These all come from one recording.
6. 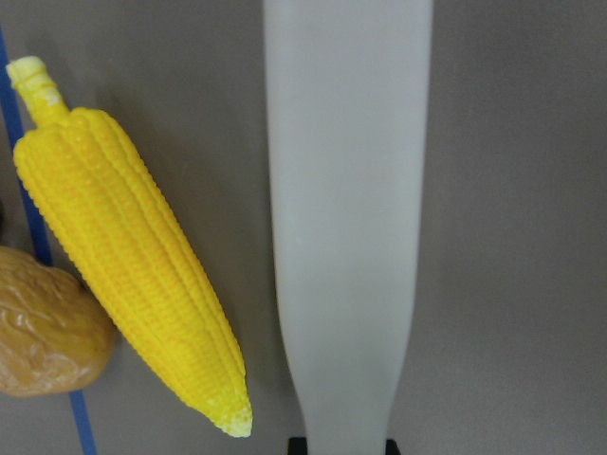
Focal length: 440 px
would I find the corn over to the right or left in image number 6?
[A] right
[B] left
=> B
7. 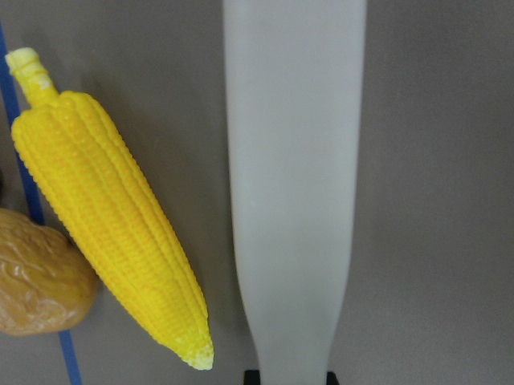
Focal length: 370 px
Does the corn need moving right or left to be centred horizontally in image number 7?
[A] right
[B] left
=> A
